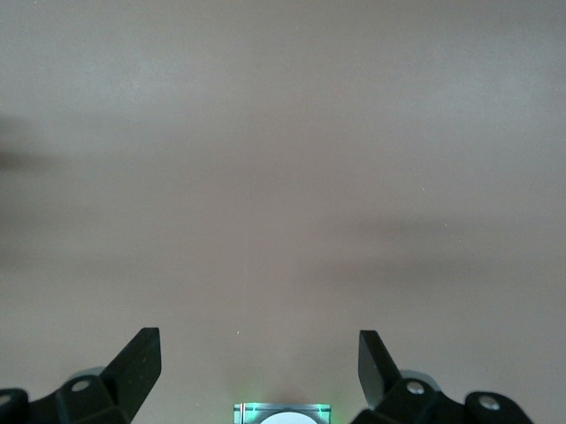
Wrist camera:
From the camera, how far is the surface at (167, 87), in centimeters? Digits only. 54.0
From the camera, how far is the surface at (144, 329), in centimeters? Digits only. 14.6
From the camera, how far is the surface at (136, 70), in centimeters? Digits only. 53.3
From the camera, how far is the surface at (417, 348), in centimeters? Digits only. 66.2
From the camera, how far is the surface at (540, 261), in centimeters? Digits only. 62.8
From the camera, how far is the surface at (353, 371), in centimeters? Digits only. 67.0
